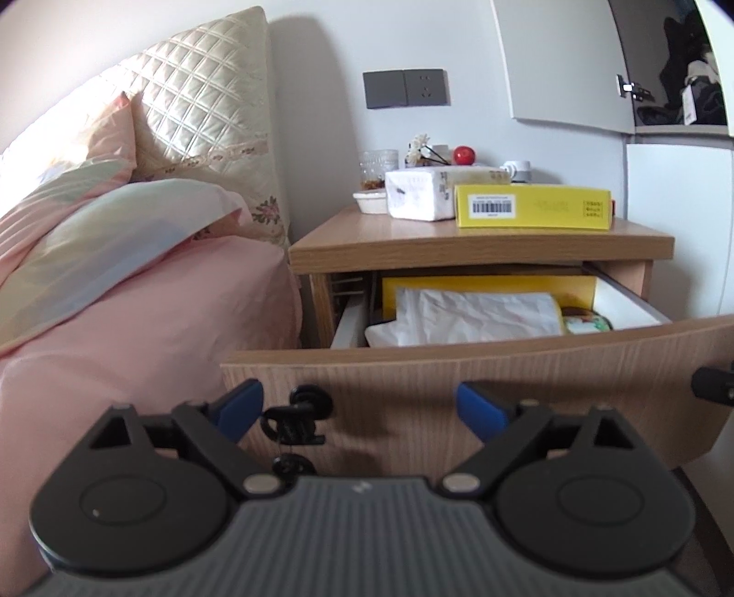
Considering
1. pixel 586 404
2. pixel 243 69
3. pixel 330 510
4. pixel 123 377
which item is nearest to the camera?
pixel 330 510

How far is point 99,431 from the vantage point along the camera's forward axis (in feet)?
0.221

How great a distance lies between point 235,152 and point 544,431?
637 millimetres

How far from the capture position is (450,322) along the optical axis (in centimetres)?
31.8

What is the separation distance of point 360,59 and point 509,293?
0.594 m

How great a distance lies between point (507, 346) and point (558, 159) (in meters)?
0.723

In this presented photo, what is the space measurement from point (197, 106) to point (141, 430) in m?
0.662

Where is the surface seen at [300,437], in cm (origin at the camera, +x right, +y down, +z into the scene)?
(-3.1, 6.3, 15.2)

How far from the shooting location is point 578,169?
649mm

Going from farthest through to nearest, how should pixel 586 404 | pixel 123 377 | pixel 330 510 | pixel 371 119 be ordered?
pixel 371 119 > pixel 123 377 > pixel 586 404 > pixel 330 510

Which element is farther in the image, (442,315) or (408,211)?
(408,211)

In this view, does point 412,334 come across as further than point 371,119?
No

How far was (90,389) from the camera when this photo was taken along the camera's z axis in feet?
0.578

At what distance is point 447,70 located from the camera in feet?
1.950

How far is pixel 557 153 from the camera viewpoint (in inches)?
25.26

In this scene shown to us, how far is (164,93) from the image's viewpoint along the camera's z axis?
50.2 cm

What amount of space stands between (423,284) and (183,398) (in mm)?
261

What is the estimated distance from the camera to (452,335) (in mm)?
307

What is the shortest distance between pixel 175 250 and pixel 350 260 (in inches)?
10.23

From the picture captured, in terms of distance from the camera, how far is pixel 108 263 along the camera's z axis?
27.4 centimetres

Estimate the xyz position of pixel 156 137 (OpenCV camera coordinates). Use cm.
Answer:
(-42.3, -34.1, 53.3)

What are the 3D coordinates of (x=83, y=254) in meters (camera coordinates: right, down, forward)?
(-0.286, -0.051, 0.254)

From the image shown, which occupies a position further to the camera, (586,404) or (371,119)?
(371,119)
